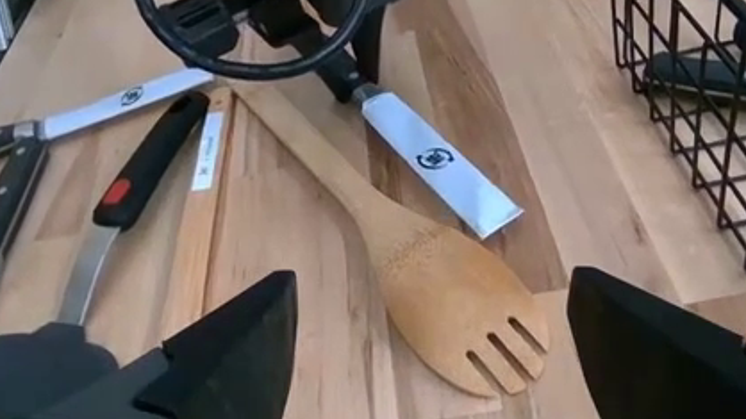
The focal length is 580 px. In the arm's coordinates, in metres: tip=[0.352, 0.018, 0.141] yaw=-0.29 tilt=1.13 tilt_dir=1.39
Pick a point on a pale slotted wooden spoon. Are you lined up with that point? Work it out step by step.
Pale slotted wooden spoon: pixel (420, 262)
Where the gripper would land if it went straight down: below the picture
Gap right in the picture ≈ -0.026 m
Gap up in the picture ≈ 0.110 m
Picture right, in the arm's axes = (cos(yaw), sin(yaw)) = (cos(-0.29), sin(-0.29)) = (0.958, -0.286)
Picture up, in the arm's axes = (-sin(yaw), cos(yaw)) = (0.286, 0.958)
Move = gap right × picture right + gap up × picture up = -0.026 × (0.958, -0.286) + 0.110 × (0.286, 0.958) = (0.007, 0.113) m
New position = tip + move = (0.352, 0.018) + (0.007, 0.113) = (0.359, 0.131) m
Length of the move = √(0.007² + 0.113²) = 0.113 m
Lined up (within 0.02 m)? 0.113 ≥ 0.02, so no
